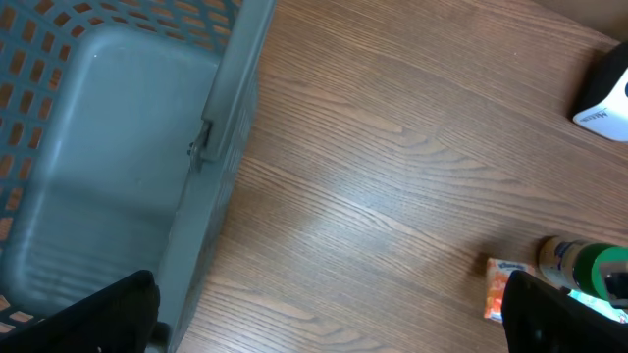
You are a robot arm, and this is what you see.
how far to strafe and how far to raise or lower to aim at the basket @ (130, 72)
[cm] No need to be exact. Reply in plain English. -> Aiming the tool tip at the basket @ (130, 72) without moving forward requires 24 cm to the left and 2 cm up.
How far in front of the end effector tip, along its axis, is the basket @ (130, 72), in cm? No need to be exact. Reply in plain English. -> The fingertips would come level with the basket @ (130, 72) after a forward move of 35 cm.
